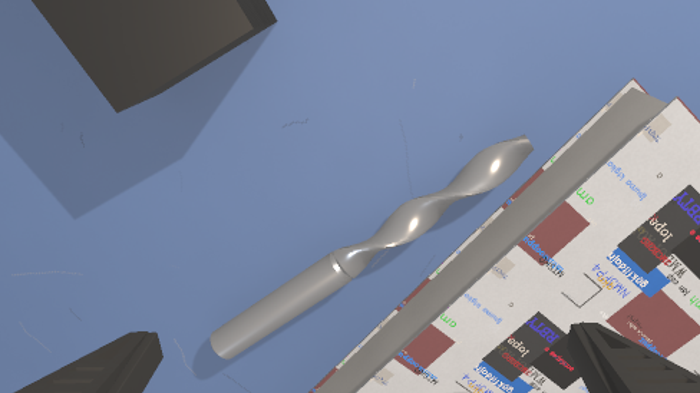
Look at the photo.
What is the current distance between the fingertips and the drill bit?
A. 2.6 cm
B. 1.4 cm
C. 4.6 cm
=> C
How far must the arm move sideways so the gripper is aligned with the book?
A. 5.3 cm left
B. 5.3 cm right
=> B
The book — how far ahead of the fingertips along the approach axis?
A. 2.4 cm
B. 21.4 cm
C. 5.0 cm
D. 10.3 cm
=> A
